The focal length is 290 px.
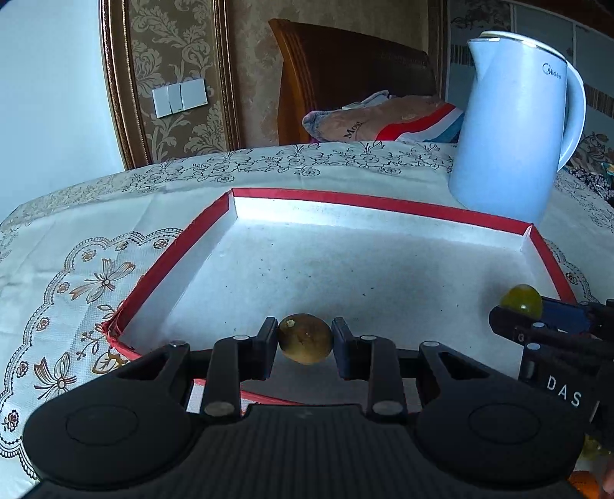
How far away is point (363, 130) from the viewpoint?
896 millimetres

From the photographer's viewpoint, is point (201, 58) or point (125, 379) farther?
point (201, 58)

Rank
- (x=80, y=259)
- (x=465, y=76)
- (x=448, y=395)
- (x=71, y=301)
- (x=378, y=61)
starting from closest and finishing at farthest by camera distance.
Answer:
(x=448, y=395), (x=71, y=301), (x=80, y=259), (x=378, y=61), (x=465, y=76)

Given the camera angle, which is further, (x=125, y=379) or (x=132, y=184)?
(x=132, y=184)

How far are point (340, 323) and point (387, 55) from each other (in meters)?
1.82

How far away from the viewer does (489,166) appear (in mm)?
275

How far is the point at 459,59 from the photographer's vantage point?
2.41m

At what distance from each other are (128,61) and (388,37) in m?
1.67

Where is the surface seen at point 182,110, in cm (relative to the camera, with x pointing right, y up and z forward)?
(-36.6, 43.6, 73.2)

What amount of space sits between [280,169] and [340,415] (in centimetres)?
39.1

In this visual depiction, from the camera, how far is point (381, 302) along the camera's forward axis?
205 millimetres

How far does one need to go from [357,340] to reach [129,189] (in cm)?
44.7

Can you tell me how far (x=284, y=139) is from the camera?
43.47 inches

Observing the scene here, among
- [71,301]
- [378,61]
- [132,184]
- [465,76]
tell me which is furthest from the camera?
[465,76]

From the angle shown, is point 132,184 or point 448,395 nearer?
point 448,395

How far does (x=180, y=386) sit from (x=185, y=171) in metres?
0.43

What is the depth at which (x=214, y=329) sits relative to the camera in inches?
7.50

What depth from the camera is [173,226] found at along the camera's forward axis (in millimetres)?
301

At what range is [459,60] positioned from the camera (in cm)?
242.2

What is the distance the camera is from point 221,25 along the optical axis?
2.202 ft

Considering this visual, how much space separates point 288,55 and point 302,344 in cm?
108.8

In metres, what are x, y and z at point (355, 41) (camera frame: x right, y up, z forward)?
(0.262, 1.086, 1.150)

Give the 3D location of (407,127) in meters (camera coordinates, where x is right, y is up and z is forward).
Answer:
(0.416, 0.516, 1.025)
